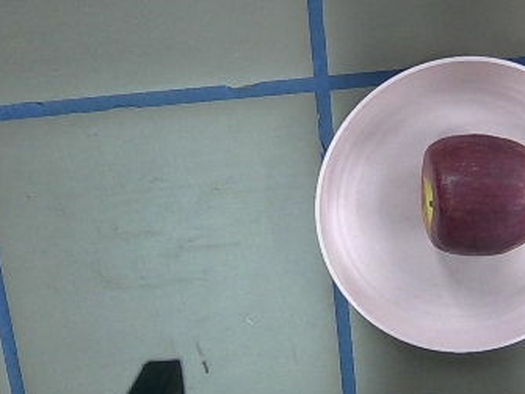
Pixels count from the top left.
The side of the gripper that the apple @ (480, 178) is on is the right.
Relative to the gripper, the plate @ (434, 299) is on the right.
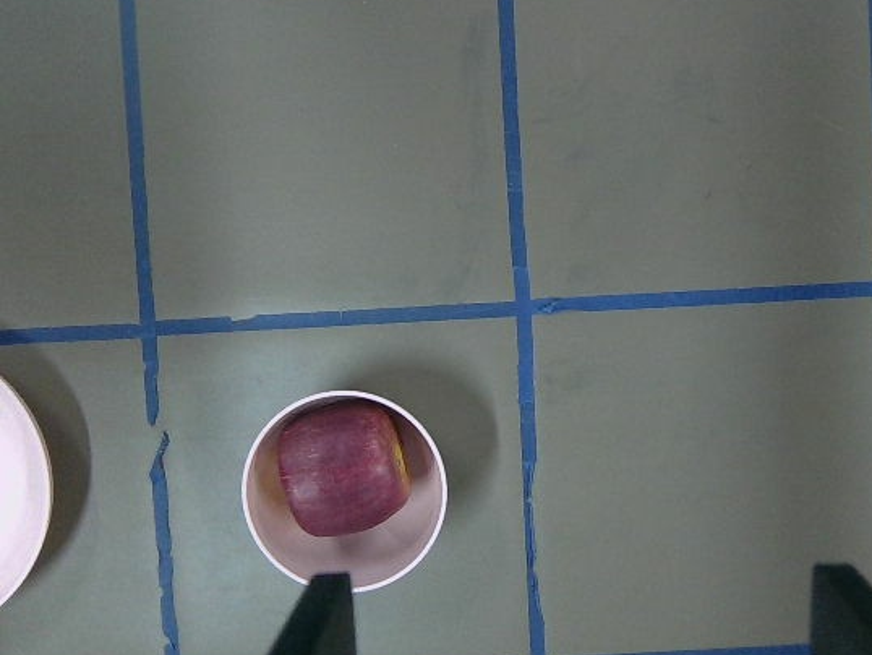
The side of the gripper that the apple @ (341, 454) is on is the left.
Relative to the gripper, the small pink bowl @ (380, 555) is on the left.
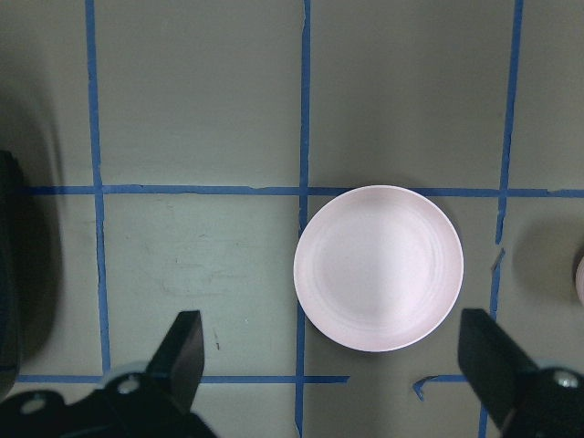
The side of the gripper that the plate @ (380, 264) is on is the right.
